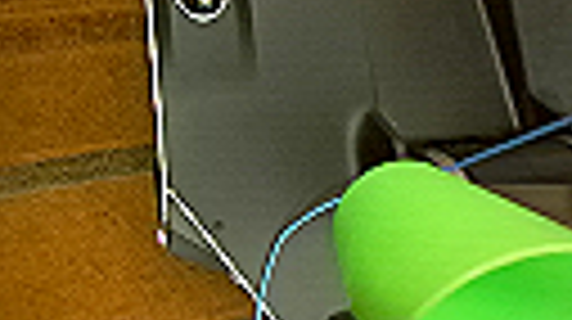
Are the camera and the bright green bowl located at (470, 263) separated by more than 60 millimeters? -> Yes
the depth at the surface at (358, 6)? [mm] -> 450 millimeters
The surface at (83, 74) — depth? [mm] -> 659 millimeters
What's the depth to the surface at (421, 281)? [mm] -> 107 millimeters
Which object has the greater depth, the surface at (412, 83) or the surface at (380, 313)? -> The surface at (412, 83)
